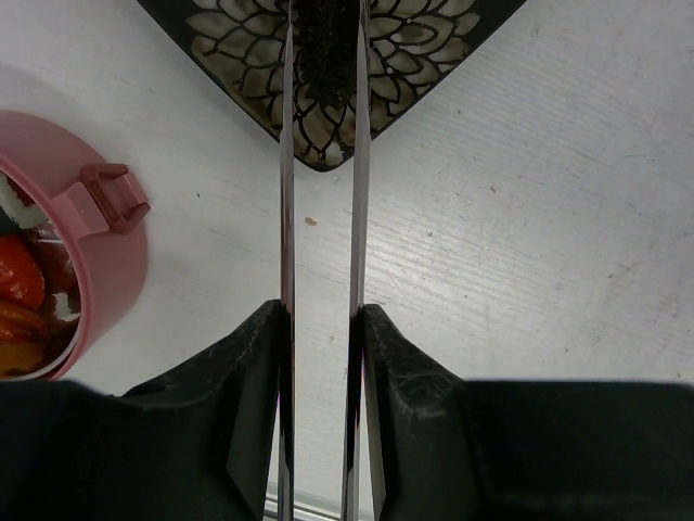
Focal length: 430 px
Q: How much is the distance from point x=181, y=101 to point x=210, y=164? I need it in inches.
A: 1.4
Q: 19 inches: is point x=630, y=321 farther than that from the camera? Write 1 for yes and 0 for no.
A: 0
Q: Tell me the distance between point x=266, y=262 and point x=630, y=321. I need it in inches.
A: 9.3
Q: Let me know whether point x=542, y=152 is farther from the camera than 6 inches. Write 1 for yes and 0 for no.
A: 1
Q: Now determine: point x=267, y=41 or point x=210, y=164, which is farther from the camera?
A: point x=210, y=164
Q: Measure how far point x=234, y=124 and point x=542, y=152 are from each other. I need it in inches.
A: 6.7
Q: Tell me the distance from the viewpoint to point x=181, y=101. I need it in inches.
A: 9.0
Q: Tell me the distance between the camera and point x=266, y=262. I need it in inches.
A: 10.3
